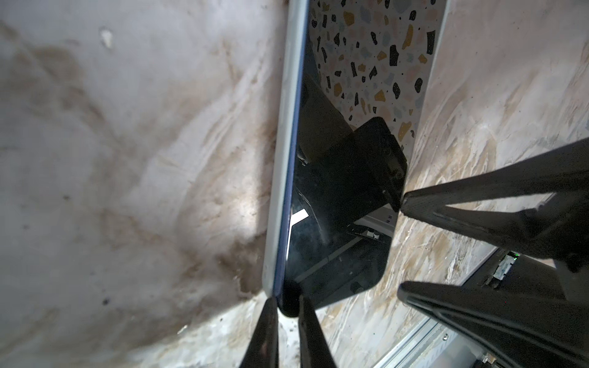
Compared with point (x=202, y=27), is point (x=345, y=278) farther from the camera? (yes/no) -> Yes.
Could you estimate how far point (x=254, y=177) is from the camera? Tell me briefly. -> Looking through the camera, point (x=254, y=177) is about 85 mm away.
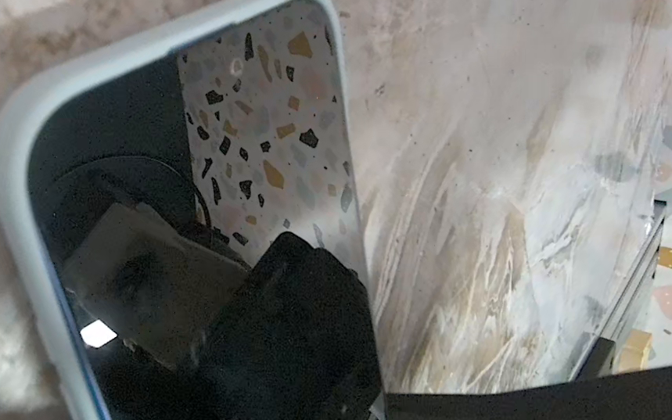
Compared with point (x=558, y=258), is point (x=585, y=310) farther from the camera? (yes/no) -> Yes.
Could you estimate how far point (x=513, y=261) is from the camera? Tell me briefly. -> Looking through the camera, point (x=513, y=261) is about 281 mm away.
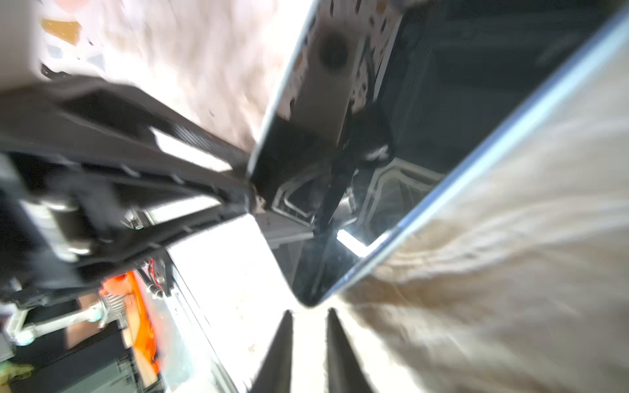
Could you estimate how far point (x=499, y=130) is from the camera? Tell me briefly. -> Looking through the camera, point (x=499, y=130) is about 56 mm away.
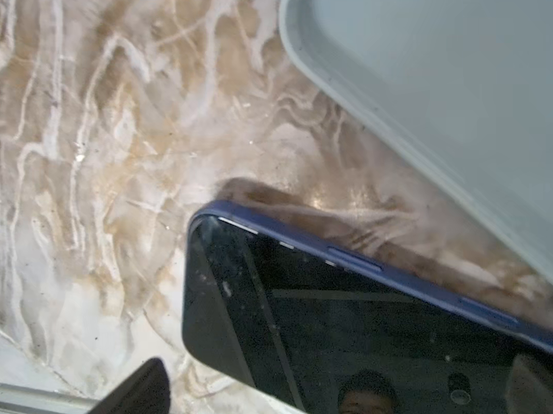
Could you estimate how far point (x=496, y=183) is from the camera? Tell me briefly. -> Looking through the camera, point (x=496, y=183) is about 83 mm away.
